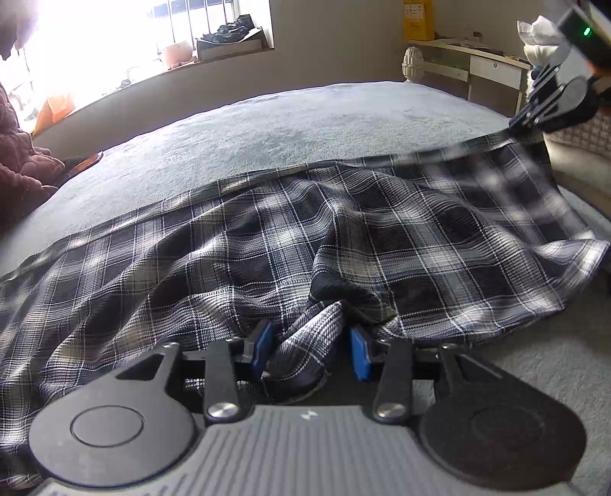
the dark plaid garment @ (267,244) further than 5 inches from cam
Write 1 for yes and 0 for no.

1

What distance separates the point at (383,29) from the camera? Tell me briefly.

Close to 41.0 inches.

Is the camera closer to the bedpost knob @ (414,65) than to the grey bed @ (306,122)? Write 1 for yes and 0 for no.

0

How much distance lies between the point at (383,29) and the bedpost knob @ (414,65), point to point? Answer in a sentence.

I'd say 19.8 inches.

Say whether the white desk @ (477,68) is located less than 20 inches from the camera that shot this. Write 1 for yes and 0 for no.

0

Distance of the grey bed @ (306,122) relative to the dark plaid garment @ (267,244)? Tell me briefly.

12.7 inches or so.

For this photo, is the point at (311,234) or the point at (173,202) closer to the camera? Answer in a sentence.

That would be the point at (311,234).

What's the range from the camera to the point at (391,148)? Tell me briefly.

Close to 12.9 inches.

